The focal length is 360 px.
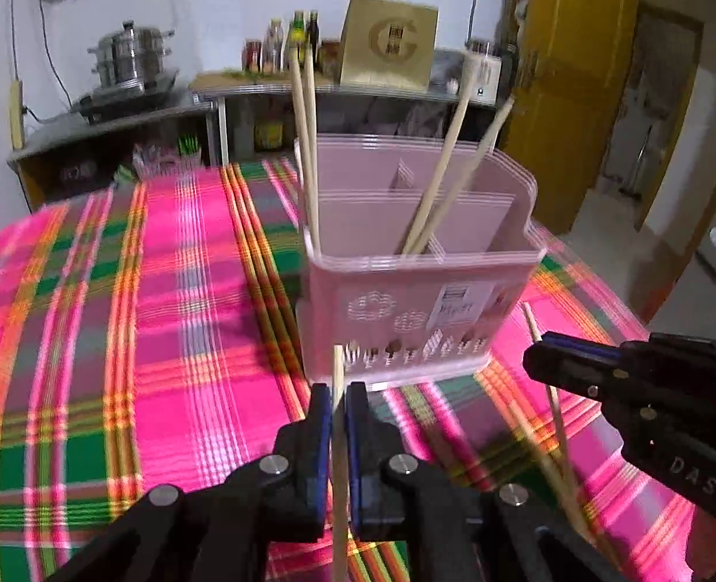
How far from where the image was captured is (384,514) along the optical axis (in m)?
0.066

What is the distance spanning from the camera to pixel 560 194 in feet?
5.593

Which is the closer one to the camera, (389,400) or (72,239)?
(389,400)

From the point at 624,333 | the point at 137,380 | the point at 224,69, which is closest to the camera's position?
the point at 137,380

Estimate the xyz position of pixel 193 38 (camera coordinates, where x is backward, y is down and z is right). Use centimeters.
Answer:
(-103.1, -99.9, -62.1)

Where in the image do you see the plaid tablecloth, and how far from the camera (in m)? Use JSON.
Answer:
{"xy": [108, 337], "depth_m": 0.242}

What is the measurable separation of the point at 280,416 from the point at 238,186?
13.21 inches

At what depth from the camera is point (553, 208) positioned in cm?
175.9

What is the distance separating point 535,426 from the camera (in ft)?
0.755

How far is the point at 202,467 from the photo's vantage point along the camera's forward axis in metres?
0.184

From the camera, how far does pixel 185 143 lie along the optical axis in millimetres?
954

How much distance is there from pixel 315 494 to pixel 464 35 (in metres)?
1.850

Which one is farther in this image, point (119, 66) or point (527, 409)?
point (119, 66)

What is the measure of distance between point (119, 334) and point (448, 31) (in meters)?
1.741

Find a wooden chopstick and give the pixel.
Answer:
(338, 512)

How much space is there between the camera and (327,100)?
1304 mm

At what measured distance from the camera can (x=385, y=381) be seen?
0.245 meters

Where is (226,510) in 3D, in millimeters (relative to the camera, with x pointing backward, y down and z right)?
(-60, 45, -27)

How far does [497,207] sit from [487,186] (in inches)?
1.24
